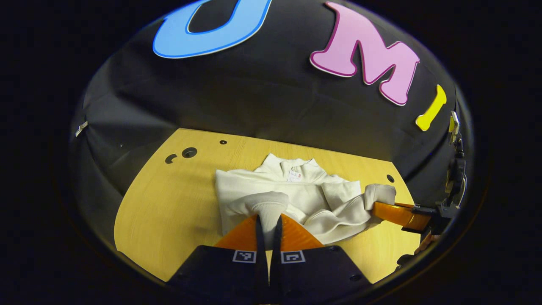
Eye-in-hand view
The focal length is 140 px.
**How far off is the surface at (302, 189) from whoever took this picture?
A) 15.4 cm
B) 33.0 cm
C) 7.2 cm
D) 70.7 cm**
B

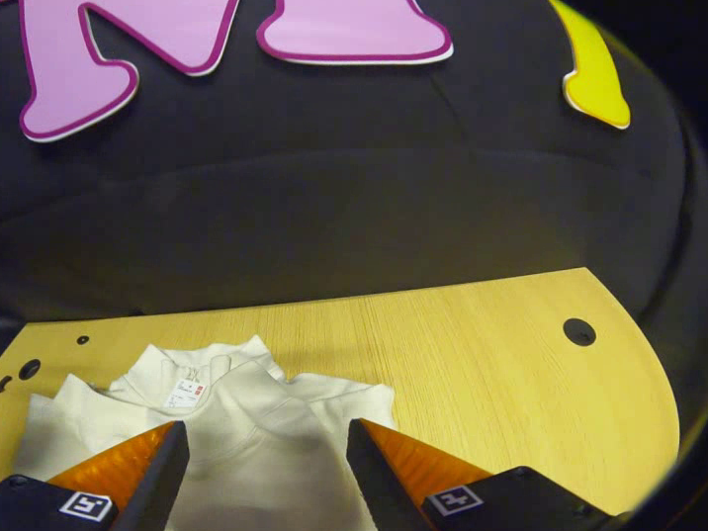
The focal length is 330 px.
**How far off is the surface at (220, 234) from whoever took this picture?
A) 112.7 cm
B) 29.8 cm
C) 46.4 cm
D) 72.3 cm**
B

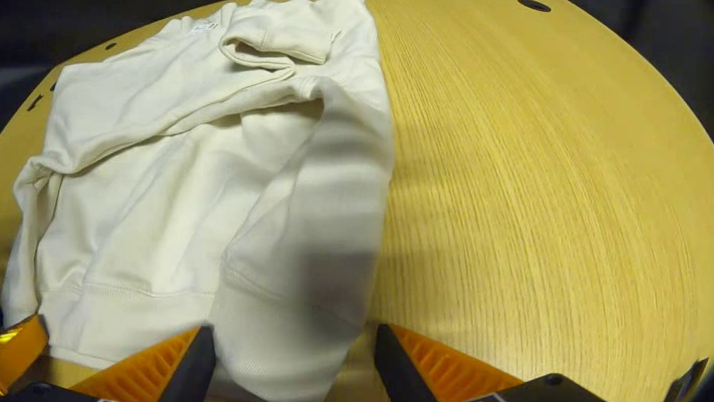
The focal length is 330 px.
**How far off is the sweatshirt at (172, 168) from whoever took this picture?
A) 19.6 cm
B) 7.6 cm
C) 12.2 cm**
A

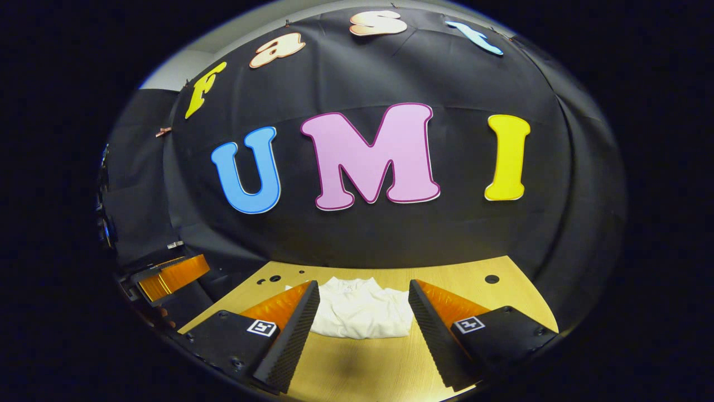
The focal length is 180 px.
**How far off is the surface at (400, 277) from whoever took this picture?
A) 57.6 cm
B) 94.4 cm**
A

